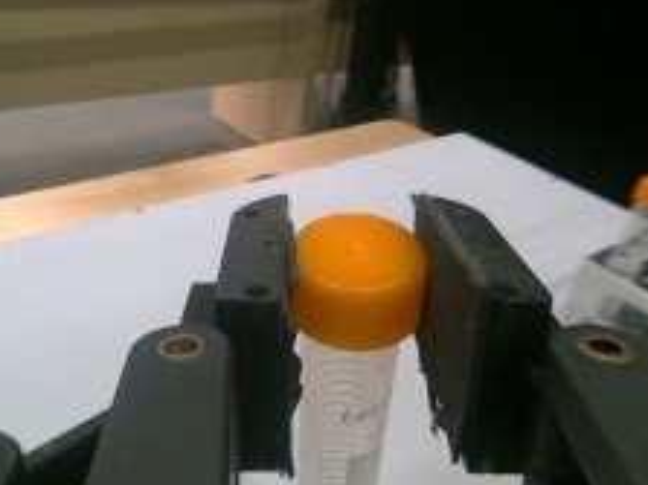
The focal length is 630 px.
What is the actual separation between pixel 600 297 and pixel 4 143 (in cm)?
212.6

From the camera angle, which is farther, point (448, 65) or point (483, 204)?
point (448, 65)

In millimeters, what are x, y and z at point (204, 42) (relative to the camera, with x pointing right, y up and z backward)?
(-327, 548, -1705)

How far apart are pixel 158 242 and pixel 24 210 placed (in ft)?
0.440

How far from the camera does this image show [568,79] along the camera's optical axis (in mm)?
1266

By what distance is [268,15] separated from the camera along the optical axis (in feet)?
5.830

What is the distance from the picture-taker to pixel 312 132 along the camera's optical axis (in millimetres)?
2060

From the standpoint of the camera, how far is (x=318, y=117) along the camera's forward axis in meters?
2.053

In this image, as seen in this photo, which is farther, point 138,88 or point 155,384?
point 138,88

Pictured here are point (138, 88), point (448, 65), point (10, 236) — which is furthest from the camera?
point (138, 88)

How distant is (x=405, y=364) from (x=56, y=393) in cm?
20.0

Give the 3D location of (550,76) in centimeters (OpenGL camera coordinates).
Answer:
(45.6, 33.5, -130.0)

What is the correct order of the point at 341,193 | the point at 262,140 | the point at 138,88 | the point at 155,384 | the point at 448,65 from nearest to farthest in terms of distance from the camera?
the point at 155,384 < the point at 341,193 < the point at 448,65 < the point at 138,88 < the point at 262,140

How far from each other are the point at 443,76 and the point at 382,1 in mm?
237

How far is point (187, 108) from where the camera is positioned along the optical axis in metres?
2.543

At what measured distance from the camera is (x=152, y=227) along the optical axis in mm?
477

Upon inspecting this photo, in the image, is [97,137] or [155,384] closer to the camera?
[155,384]

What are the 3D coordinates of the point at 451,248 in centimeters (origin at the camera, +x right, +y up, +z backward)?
(1.8, -0.1, -9.3)

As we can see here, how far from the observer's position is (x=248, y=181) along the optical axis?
1.955 ft

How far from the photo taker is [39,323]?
0.369 meters

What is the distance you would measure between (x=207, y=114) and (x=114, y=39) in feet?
3.201

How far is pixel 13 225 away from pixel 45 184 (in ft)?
4.929

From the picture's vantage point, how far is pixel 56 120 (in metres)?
2.280
